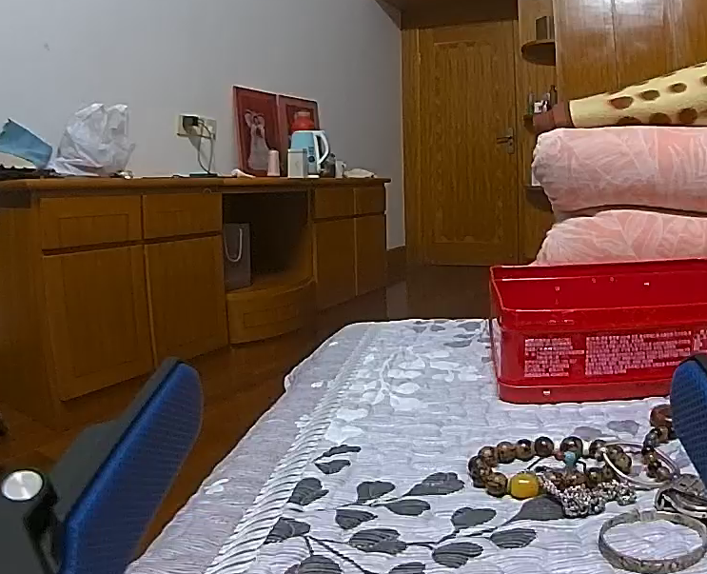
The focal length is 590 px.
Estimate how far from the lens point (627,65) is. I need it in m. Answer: 3.082 m
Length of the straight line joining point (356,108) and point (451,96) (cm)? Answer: 82.5 cm
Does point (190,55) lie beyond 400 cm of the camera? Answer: nope
